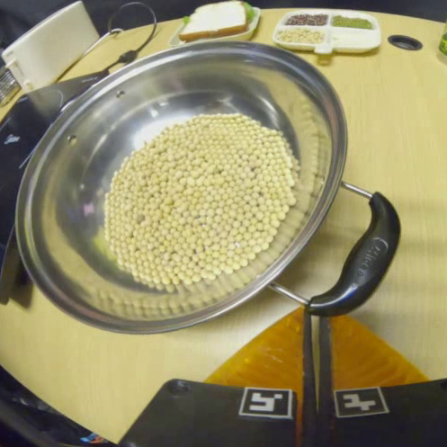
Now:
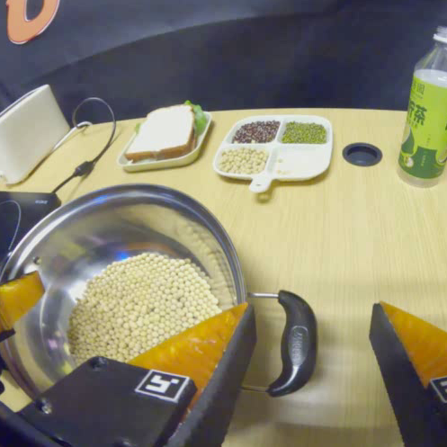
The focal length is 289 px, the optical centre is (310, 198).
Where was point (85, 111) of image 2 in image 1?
[124, 15]
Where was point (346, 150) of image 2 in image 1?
[391, 39]
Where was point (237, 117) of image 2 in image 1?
[285, 11]
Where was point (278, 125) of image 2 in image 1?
[326, 17]
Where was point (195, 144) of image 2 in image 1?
[249, 27]
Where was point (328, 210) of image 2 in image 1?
[385, 76]
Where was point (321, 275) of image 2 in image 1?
[388, 117]
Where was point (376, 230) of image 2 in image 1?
[427, 92]
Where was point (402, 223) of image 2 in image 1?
out of view
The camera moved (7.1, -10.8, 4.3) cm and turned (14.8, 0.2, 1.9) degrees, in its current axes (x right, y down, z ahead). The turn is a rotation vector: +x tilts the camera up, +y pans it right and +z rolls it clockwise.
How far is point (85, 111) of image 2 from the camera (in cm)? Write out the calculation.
In image 1: (124, 15)
Lens distortion: too large to triangulate
Estimated depth ≈ 54.6 cm
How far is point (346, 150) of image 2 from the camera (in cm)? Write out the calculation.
In image 1: (391, 39)
Lens distortion: too large to triangulate
Estimated depth ≈ 41.6 cm
